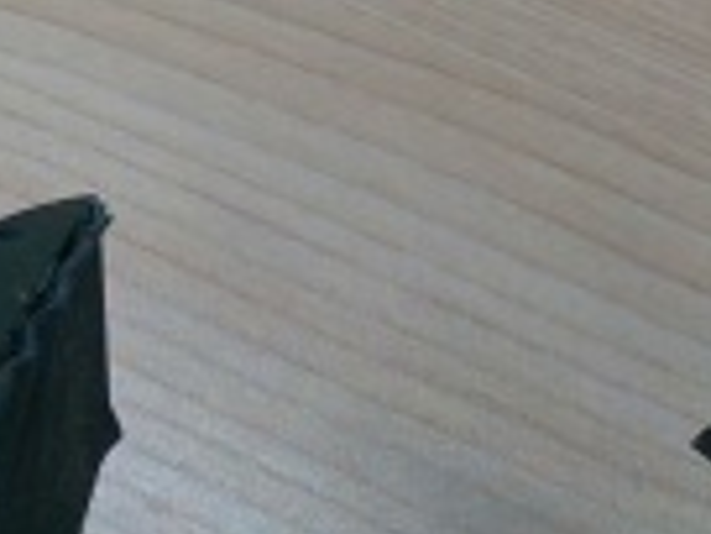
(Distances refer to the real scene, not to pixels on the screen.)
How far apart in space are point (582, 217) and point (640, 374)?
2.5 centimetres

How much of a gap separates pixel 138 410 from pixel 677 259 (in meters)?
0.077

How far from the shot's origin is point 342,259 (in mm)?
157

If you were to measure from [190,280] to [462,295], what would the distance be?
0.121 feet

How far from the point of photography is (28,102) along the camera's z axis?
16.7 cm

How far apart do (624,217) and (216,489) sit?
69 mm

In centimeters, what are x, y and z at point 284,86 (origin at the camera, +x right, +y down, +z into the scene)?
(-1.1, -2.8, 17.2)

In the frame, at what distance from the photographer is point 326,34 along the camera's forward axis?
178 millimetres

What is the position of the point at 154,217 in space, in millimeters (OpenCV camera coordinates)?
(-28, -7, 159)

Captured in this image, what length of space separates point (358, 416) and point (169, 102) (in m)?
0.057

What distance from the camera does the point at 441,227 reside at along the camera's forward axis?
161 mm

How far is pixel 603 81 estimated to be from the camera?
0.579 ft

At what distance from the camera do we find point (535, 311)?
0.155m

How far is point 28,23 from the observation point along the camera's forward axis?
0.175 m

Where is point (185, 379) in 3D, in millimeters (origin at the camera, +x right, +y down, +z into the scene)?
(-22, 14, 147)

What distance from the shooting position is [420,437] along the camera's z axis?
14.5cm

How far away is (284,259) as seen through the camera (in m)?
0.157
